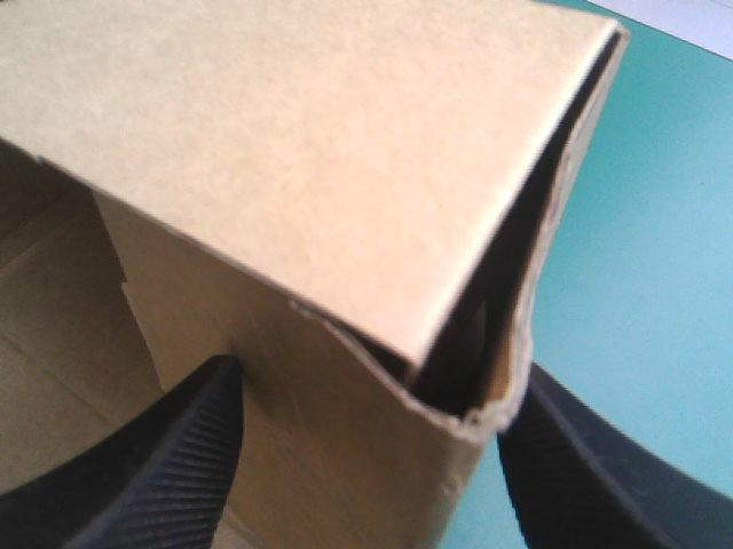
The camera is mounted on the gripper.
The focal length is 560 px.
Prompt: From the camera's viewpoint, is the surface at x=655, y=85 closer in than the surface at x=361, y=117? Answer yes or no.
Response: No.

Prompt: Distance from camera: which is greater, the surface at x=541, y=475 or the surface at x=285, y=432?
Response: surface at x=285, y=432

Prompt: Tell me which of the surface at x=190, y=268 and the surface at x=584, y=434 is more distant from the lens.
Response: surface at x=190, y=268

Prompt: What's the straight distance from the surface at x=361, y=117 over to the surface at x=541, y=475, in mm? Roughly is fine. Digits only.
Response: 74

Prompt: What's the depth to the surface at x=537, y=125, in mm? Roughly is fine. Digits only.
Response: 112

